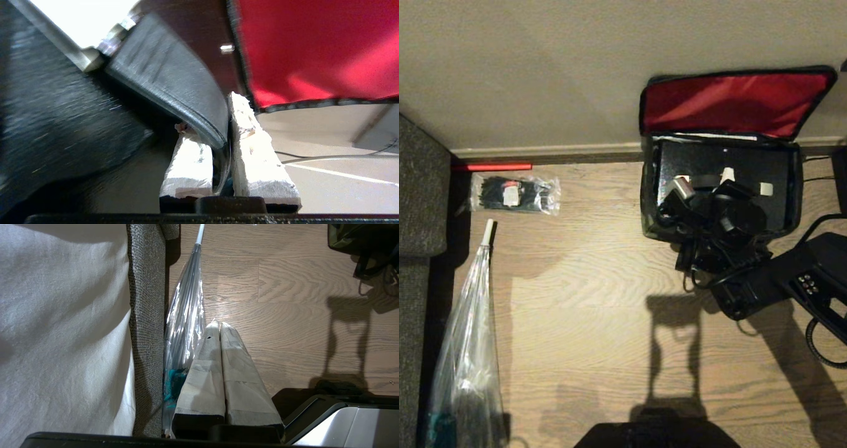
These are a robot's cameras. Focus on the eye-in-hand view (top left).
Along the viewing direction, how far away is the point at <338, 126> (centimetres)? 35.4
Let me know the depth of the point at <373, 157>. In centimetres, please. 38.2
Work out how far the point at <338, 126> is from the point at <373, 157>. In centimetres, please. 11.1
